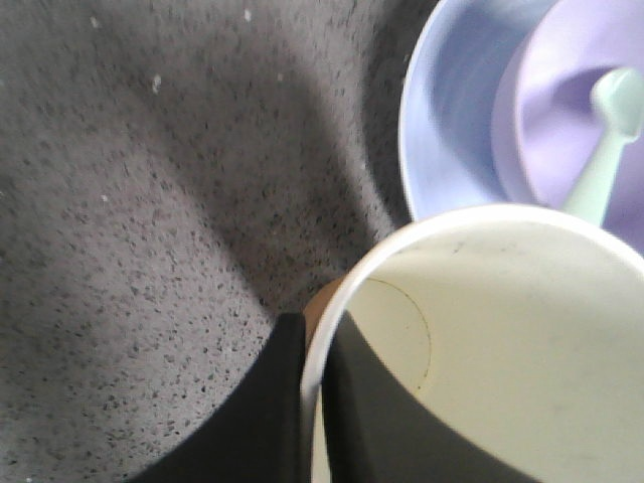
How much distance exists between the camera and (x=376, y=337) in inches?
7.29

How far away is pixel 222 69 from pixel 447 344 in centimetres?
15.7

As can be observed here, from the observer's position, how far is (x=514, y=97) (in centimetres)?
19.4

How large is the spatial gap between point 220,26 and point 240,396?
198mm

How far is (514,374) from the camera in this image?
0.136 metres

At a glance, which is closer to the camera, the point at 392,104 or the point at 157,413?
the point at 157,413

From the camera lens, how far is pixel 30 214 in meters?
0.218

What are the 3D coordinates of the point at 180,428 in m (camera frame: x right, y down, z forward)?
(-0.058, 0.093, 0.224)

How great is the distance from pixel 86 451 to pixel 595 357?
20.4 cm

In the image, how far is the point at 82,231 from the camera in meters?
0.221

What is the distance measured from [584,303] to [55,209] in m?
0.205

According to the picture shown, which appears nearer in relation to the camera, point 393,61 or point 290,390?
point 290,390

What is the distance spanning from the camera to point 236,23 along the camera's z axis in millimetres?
237

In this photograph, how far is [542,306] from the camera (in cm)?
12.3

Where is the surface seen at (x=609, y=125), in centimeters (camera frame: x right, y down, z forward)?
(13.9, -4.4, 23.2)

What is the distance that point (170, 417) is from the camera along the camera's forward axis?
0.734ft

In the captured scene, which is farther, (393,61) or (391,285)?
(393,61)

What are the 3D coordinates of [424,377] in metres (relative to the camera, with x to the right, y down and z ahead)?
(0.042, 0.058, 0.182)

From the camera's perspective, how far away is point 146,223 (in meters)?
0.226

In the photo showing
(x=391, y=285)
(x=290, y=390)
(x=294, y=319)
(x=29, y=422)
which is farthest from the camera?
(x=29, y=422)

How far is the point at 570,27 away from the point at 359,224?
0.447ft

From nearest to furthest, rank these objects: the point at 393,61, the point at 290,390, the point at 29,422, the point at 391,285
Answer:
the point at 290,390
the point at 391,285
the point at 29,422
the point at 393,61
